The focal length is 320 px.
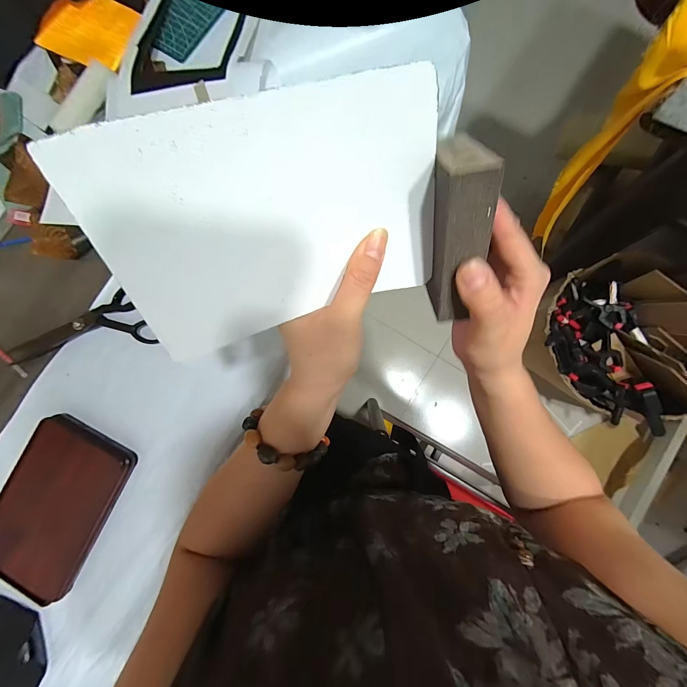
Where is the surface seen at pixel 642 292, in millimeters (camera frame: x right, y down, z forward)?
(708, -120, 746)

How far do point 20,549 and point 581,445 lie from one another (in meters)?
1.344

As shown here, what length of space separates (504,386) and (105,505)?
470mm

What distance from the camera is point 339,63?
1.508 feet

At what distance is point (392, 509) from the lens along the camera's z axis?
0.288 meters

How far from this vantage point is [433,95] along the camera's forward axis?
15.7 cm

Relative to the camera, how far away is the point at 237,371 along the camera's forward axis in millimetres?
421

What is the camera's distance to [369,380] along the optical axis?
1141 mm

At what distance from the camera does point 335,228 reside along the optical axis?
19.1cm

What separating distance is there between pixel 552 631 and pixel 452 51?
0.631 m

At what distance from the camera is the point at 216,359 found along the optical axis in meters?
0.412

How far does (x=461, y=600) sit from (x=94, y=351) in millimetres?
509

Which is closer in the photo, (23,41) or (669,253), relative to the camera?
(23,41)

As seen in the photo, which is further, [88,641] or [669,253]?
[669,253]

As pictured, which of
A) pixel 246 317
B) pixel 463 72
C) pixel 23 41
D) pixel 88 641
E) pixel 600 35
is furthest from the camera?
pixel 600 35

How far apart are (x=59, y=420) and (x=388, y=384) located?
2.926 feet

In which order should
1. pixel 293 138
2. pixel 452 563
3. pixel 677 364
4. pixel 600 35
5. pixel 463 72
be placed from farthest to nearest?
pixel 600 35 → pixel 677 364 → pixel 463 72 → pixel 452 563 → pixel 293 138

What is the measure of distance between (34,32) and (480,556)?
94.0 cm

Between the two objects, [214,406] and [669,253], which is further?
[669,253]

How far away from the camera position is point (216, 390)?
0.416 meters

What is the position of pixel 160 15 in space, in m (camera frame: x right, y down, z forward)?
(-0.282, -0.505, 0.485)

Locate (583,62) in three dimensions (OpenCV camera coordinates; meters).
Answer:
(0.981, -1.151, 1.289)

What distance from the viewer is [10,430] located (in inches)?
17.04
